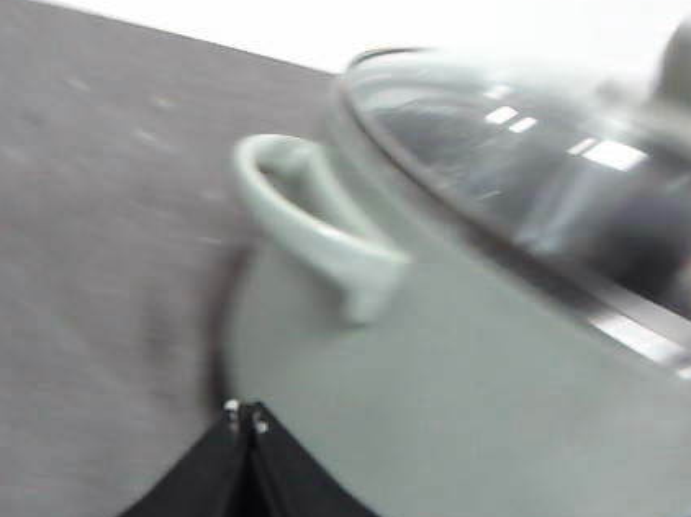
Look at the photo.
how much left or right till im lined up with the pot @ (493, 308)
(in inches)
right: 2.5
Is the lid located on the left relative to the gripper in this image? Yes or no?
No
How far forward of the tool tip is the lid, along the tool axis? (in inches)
8.1
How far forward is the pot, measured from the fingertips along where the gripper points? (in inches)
2.3
